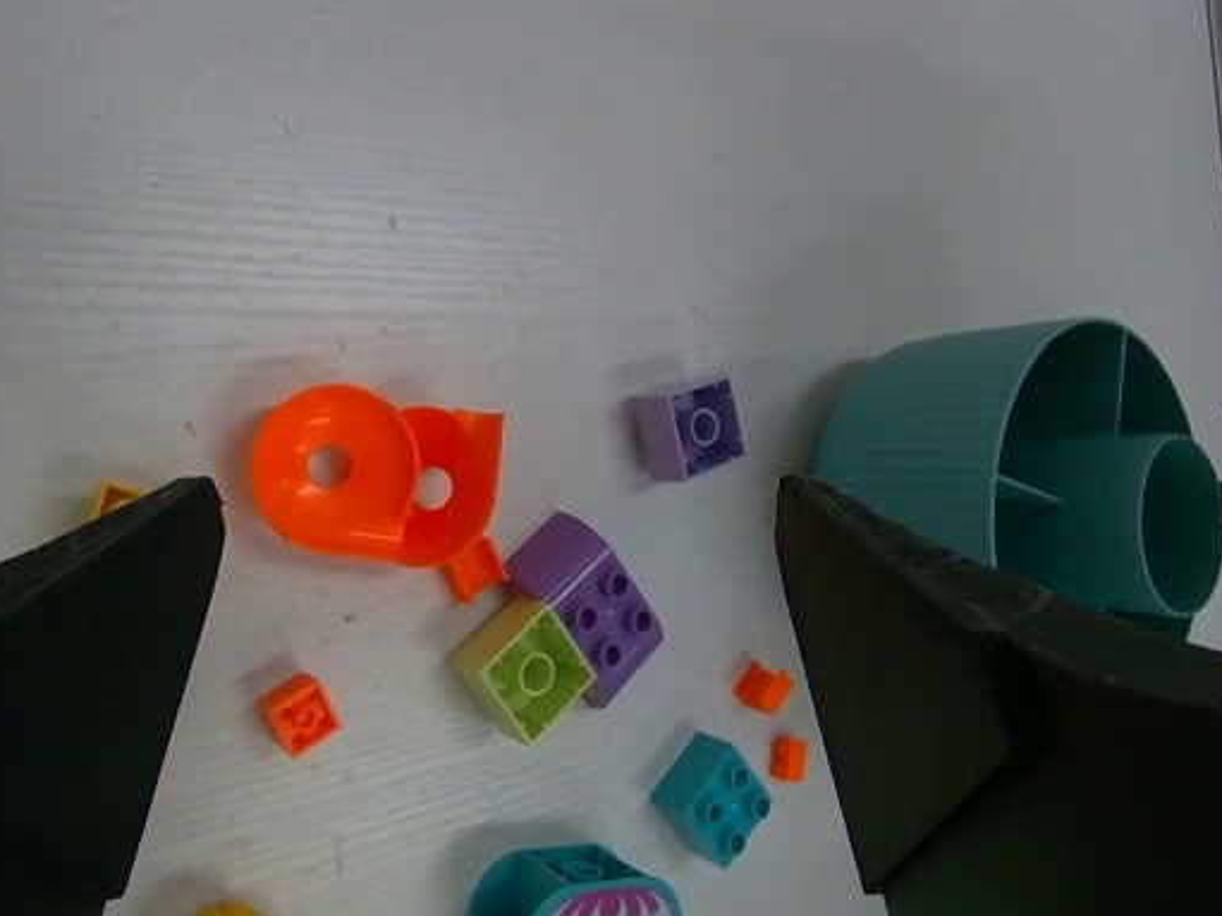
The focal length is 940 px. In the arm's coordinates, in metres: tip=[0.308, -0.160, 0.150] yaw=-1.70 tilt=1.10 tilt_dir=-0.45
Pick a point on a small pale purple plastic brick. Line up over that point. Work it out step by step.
Small pale purple plastic brick: pixel (565, 563)
Where the gripper would land: (271, 503)
Gap right in the image ≈ 0.098 m
Gap up in the image ≈ -0.019 m
Image right, in the arm's axes = (cos(yaw), sin(yaw)) = (cos(-1.70), sin(-1.70)) = (-0.129, -0.992)
Image up, in the arm's axes = (-sin(yaw), cos(yaw)) = (0.992, -0.129)
Move = gap right × image right + gap up × image up = 0.098 × (-0.129, -0.992) + (-0.019) × (0.992, -0.129) = (-0.031, -0.095) m
New position = tip + move = (0.308, -0.160) + (-0.031, -0.095) = (0.277, -0.255) m
Length of the move = √((-0.031)² + (-0.095)²) = 0.100 m
Lined up before moving (within 0.02 m)? 0.100 ≥ 0.02, so no
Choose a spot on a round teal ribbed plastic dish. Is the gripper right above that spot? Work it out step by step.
Round teal ribbed plastic dish: pixel (1034, 448)
Where the gripper would land: (271, 503)
Gap right in the image ≈ 0.280 m
Gap up in the image ≈ 0.020 m
Image right, in the arm's axes = (cos(yaw), sin(yaw)) = (cos(-1.70), sin(-1.70)) = (-0.129, -0.992)
Image up, in the arm's axes = (-sin(yaw), cos(yaw)) = (0.992, -0.129)
Move = gap right × image right + gap up × image up = 0.280 × (-0.129, -0.992) + 0.020 × (0.992, -0.129) = (-0.016, -0.280) m
New position = tip + move = (0.308, -0.160) + (-0.016, -0.280) = (0.292, -0.440) m
Length of the move = √((-0.016)² + (-0.280)²) = 0.280 m
Lined up (within 0.02 m)? 0.280 ≥ 0.02, so no
